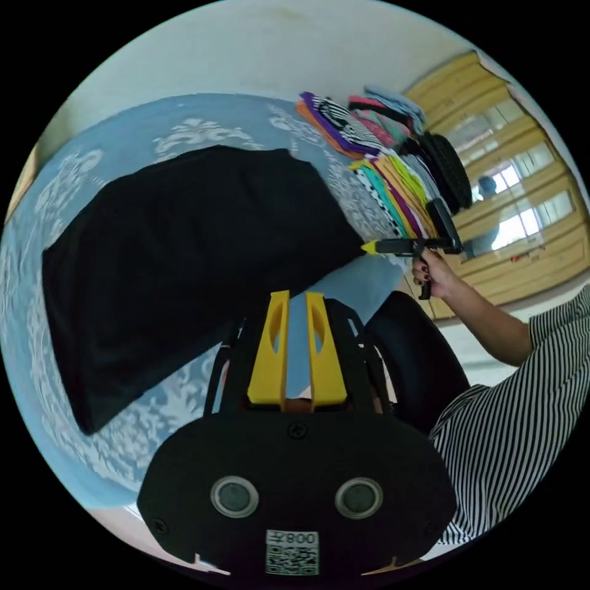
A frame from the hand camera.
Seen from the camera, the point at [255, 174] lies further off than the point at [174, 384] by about 156 millimetres.
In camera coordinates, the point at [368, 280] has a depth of 491 millimetres.
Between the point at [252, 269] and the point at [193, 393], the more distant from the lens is the point at [252, 269].
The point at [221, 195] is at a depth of 339 millimetres.
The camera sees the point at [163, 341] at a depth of 236 millimetres.
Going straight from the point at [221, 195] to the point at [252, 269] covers 202 millimetres.
